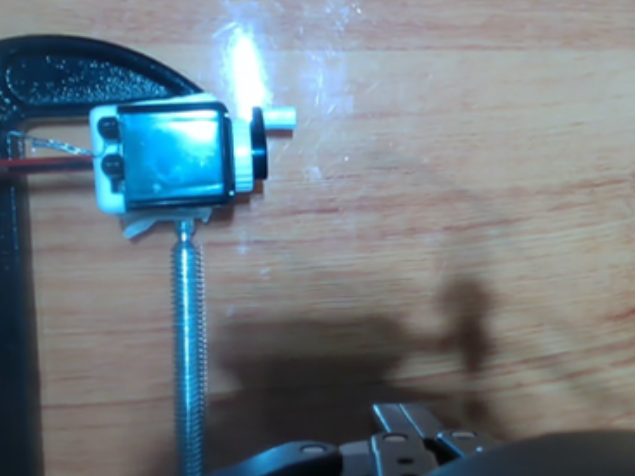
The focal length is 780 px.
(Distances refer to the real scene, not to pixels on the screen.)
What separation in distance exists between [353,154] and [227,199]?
0.099 meters

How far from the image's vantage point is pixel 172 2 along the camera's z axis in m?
0.400

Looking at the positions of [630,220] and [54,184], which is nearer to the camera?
[54,184]

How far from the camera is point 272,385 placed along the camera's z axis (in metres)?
0.417

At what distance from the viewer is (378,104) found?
1.354 feet

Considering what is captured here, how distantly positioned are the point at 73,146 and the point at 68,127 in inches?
0.42

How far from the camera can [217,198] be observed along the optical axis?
336 mm

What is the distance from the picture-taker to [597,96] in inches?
16.63

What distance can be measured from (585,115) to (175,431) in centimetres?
27.4

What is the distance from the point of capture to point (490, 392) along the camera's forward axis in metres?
0.427

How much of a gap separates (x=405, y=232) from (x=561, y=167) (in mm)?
89

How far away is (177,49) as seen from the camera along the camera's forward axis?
1.318ft

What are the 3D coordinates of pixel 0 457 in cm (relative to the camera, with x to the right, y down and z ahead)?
(-16.4, 11.4, 39.8)

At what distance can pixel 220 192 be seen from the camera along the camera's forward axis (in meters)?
0.334

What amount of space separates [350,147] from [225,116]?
0.098 meters

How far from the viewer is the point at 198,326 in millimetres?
406

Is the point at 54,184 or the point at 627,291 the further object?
the point at 627,291

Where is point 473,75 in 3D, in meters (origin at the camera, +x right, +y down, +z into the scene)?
(0.081, -0.085, 0.416)

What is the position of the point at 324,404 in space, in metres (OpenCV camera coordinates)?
(0.004, 0.089, 0.420)

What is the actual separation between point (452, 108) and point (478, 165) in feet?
0.108
